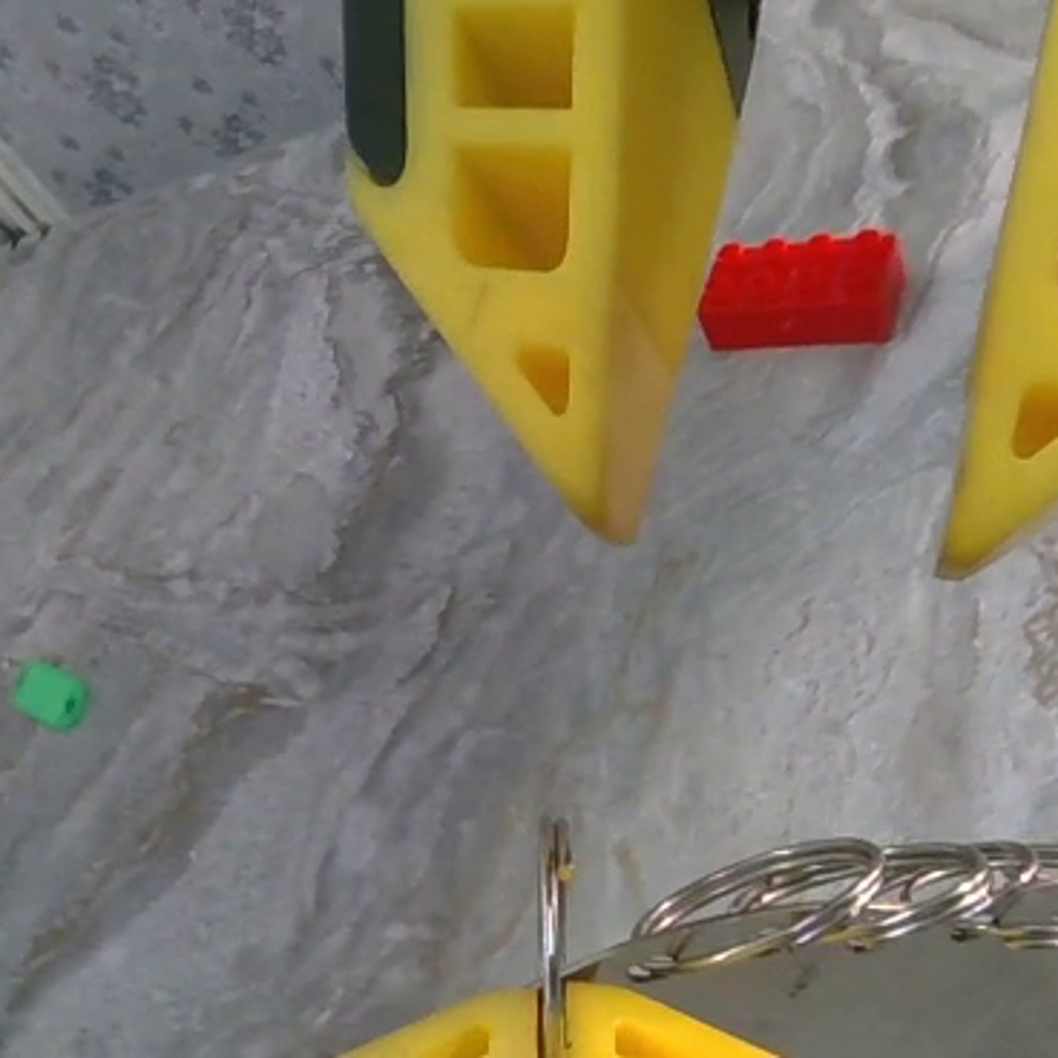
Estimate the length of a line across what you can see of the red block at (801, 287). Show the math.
Actual span ≈ 3.5 cm
Edge pixels: (799, 240), (805, 346)
Span in the image = √((805 - 799)² + (346 - 240)²) = 106 px
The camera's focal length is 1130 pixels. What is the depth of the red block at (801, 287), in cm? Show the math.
Depth = focal length × actual span / span in the image = 1130 × 3.5 / 106 = 37.3 cm
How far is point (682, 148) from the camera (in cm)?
11.3
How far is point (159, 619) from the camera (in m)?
0.452
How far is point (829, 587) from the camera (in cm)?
32.7
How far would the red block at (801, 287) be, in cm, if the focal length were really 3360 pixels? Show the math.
Depth = focal length × actual span / span in the image = 3360 × 3.5 / 106 = 110.9 cm
